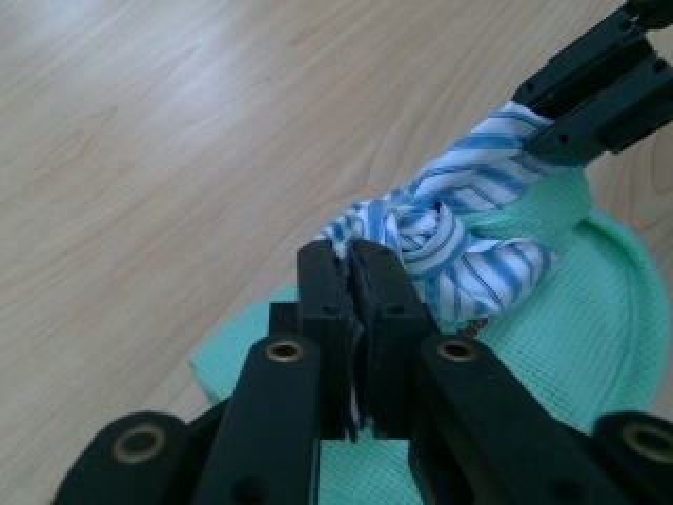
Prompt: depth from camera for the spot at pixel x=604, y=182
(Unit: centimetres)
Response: 23.6 centimetres.

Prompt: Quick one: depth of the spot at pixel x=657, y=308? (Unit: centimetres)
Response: Roughly 19.7 centimetres from the viewpoint.

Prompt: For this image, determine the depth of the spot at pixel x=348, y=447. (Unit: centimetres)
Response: 17.2 centimetres from the camera.

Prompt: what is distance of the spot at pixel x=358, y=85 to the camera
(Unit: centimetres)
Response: Depth: 27.6 centimetres.

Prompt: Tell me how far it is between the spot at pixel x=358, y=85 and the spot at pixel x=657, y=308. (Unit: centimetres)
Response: I'd say 18.7 centimetres.

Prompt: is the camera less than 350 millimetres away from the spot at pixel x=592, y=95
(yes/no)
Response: Yes

